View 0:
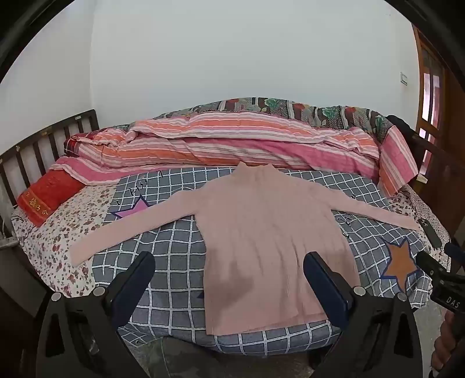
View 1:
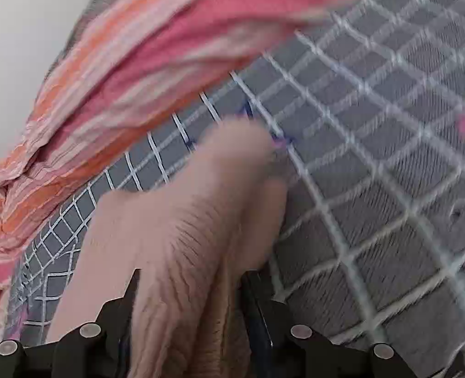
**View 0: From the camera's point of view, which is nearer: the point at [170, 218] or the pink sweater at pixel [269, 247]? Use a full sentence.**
Weighing the point at [170, 218] against the pink sweater at pixel [269, 247] for camera distance, the nearer is the pink sweater at pixel [269, 247].

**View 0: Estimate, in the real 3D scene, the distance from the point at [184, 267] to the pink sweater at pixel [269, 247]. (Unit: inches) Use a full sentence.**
The 3D distance between the point at [184, 267] and the pink sweater at pixel [269, 247] comes to 7.0 in.

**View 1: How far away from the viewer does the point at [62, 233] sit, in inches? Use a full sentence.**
Relative to the camera, the point at [62, 233] sits at a depth of 15.9 in.

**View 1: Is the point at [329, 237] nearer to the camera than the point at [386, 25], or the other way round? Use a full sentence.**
Depth-wise, of the point at [386, 25] and the point at [329, 237], the nearer is the point at [329, 237].

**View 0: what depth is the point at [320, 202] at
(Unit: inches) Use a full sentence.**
The distance between the lens and the point at [320, 202] is 19.6 in.

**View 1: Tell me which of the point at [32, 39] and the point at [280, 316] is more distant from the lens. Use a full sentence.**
Seen from the camera, of the point at [32, 39] and the point at [280, 316] the further one is the point at [32, 39].

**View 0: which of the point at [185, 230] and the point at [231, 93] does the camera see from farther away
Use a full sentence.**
Of the two, the point at [185, 230] and the point at [231, 93], the farther is the point at [231, 93].

